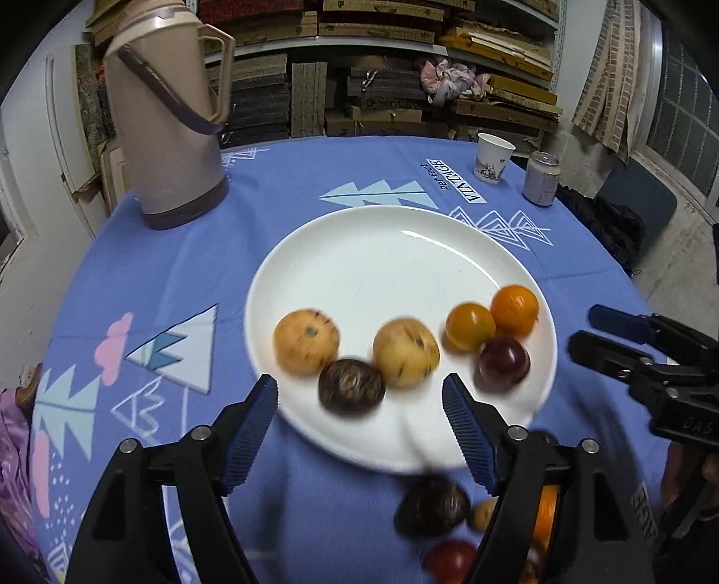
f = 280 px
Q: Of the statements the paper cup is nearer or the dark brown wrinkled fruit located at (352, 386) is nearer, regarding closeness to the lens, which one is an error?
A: The paper cup is nearer
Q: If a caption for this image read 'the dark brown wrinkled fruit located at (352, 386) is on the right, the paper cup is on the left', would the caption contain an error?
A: Yes
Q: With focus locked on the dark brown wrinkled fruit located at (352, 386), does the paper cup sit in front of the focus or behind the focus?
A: Behind the focus
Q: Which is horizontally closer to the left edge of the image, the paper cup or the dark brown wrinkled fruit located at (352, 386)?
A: The dark brown wrinkled fruit
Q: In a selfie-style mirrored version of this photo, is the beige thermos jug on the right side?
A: Yes
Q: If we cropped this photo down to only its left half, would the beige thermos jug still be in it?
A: Yes
